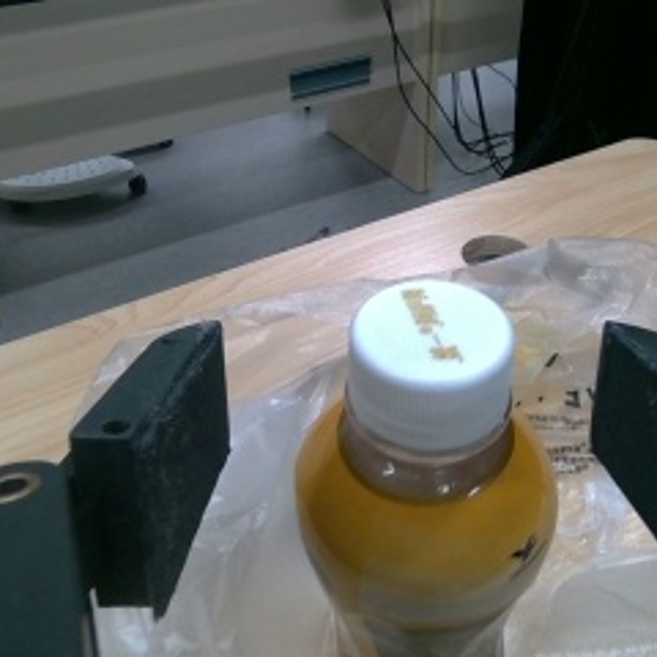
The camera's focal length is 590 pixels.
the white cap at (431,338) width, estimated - 28 millimeters.
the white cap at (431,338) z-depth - 104 millimeters.
